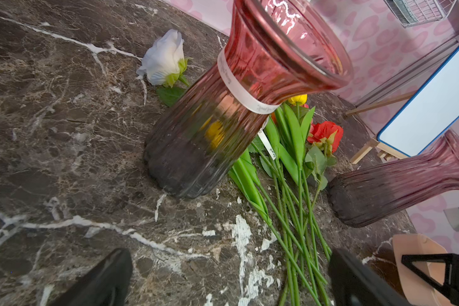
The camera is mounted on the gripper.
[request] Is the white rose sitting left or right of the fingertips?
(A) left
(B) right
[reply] (A) left
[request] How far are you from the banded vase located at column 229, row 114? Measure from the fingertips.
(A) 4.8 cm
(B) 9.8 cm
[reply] (B) 9.8 cm
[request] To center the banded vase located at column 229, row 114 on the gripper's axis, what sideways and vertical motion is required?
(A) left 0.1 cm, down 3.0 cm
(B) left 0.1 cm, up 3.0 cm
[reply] (B) left 0.1 cm, up 3.0 cm
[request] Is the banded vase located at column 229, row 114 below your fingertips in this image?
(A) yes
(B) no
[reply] (B) no
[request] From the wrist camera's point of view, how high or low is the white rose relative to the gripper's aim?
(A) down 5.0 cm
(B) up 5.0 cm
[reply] (B) up 5.0 cm
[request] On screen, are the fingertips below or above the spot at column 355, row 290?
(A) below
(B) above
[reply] (B) above
